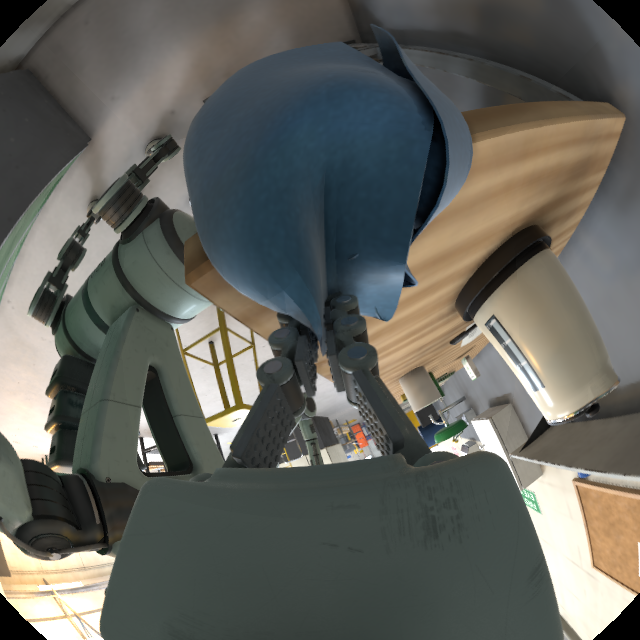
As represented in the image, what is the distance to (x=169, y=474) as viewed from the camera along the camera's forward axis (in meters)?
0.294

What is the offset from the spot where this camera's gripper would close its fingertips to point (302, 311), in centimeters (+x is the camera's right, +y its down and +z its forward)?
(-0.7, -0.1, -5.2)

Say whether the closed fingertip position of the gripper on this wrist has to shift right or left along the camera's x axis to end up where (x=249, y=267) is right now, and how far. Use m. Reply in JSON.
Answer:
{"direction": "left", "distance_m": 0.028}

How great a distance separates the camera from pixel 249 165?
90 mm

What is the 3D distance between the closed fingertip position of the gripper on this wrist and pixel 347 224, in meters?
0.058

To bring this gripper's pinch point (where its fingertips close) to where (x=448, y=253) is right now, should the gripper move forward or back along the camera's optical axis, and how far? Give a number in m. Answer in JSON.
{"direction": "forward", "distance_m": 0.051}

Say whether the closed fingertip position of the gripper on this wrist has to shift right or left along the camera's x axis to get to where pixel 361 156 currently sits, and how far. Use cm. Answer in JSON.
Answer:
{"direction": "right", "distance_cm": 1.8}

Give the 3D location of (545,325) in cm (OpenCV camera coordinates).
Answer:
(24.3, 0.6, 19.7)

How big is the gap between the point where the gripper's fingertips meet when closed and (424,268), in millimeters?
115

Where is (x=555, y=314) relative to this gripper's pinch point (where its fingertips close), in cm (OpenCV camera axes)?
(25.3, -0.3, 4.0)

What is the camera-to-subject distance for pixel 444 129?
73mm

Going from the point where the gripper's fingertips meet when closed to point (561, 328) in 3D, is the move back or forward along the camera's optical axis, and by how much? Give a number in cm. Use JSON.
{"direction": "forward", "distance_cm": 3.4}

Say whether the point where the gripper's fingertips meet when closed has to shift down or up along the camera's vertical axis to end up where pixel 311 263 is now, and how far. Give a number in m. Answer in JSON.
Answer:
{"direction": "up", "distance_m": 0.019}

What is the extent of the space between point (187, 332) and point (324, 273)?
1633 millimetres

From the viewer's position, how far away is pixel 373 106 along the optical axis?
0.260 feet

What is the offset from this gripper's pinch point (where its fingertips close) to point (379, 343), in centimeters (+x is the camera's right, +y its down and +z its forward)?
(7.6, 3.3, 16.9)

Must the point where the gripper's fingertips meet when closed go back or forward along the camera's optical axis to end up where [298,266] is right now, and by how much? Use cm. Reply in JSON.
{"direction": "back", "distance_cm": 5.9}

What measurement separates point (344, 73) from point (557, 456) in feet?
2.895

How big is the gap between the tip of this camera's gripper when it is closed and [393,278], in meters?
0.048

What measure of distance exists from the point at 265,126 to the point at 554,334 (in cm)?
31.1
